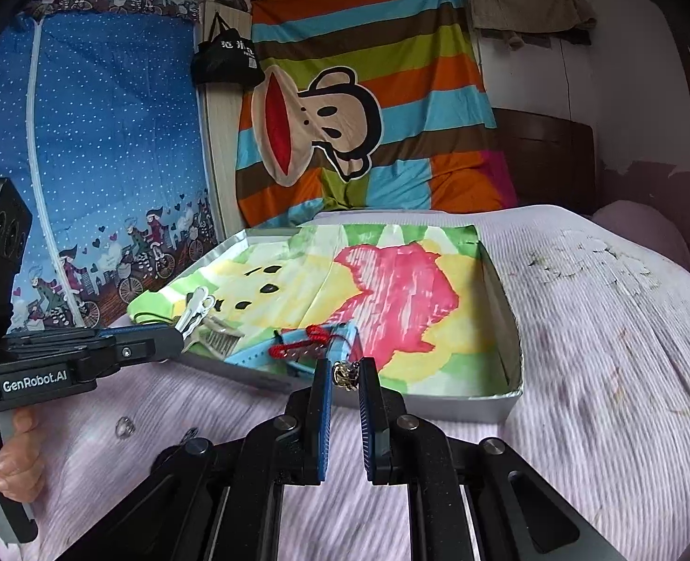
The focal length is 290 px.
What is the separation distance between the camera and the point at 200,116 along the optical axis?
1.012m

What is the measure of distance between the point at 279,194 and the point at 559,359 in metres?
1.271

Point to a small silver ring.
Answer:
[123, 426]

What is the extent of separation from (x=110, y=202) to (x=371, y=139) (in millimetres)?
1158

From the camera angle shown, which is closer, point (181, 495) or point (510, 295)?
point (181, 495)

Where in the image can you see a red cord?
[313, 339]

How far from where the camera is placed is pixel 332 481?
0.132 meters

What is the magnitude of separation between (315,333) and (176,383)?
0.131 m

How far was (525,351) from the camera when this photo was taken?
0.199m

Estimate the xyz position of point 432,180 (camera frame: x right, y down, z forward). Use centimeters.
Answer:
(37.1, -42.6, 112.9)

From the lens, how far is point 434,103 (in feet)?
3.733

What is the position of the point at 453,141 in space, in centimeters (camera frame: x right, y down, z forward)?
(50.7, -65.1, 115.5)

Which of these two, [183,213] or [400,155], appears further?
[400,155]

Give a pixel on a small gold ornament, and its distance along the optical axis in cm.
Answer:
(345, 374), 11.5 cm

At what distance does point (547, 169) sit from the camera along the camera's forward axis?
45.44 inches

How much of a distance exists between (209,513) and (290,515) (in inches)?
4.01

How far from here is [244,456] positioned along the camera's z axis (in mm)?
59

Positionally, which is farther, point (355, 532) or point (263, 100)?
point (263, 100)

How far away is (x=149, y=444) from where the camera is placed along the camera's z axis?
0.146 meters

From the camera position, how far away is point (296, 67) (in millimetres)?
1226
